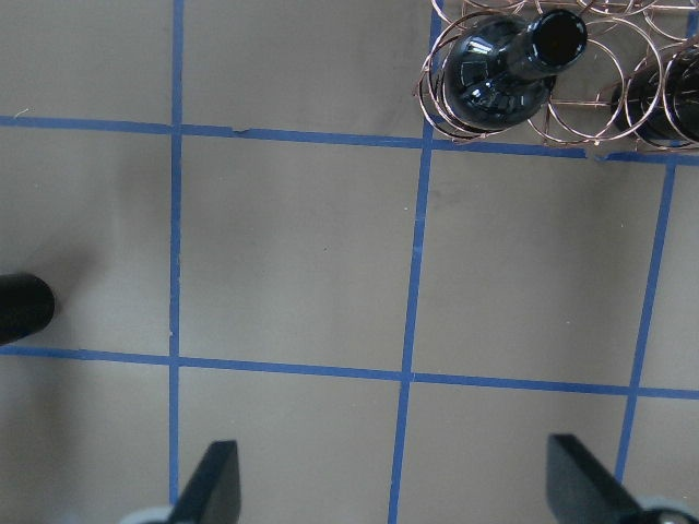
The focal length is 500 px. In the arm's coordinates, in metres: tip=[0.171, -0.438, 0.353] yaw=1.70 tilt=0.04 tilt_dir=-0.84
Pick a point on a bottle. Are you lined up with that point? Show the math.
Bottle: at (504, 64)
Where the gripper would land: (376, 278)
Offset right in the picture: about 0.069 m
Offset up in the picture: about 0.153 m
Picture right, in the arm's axes = (cos(yaw), sin(yaw)) = (cos(1.70), sin(1.70)) = (-0.129, 0.992)
Picture up, in the arm's axes = (-sin(yaw), cos(yaw)) = (-0.992, -0.129)
Move = offset right * picture right + offset up * picture up = 0.069 * (-0.129, 0.992) + 0.153 * (-0.992, -0.129) = (-0.161, 0.049) m
Target = tip + move = (0.171, -0.438) + (-0.161, 0.049) = (0.010, -0.389) m
Length of the move = sqrt((-0.161)^2 + 0.049^2) = 0.168 m
Lined up (within 0.02 m)? 0.168 >= 0.02, so no
